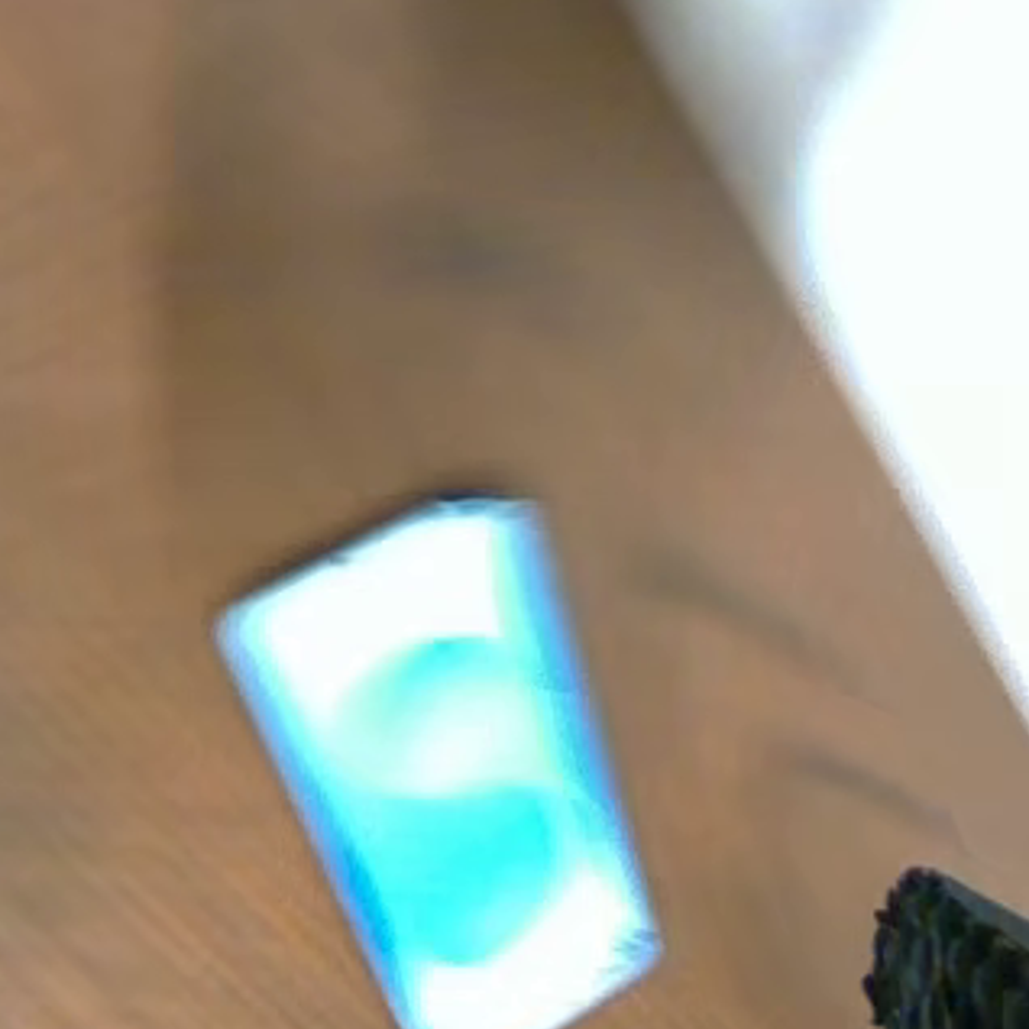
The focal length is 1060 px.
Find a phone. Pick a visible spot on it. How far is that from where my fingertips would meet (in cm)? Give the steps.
Where the fingertips would meet: at (379, 926), depth ≈ 9.5 cm
Phone: at (399, 655), depth ≈ 25.9 cm
Ahead = object depth − fingertip depth = 25.9 − 9.5 = 16.4 cm
Right of the fingertips ≈ 0.3 cm
Down from the fingertips ≈ -0.9 cm
Straight-line distance = √(ahead² + right² + down²) = √(16.4² + 0.3² + (-0.9)²) = 16.4 cm
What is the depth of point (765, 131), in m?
0.282
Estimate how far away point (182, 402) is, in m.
0.233
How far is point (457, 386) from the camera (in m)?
0.260
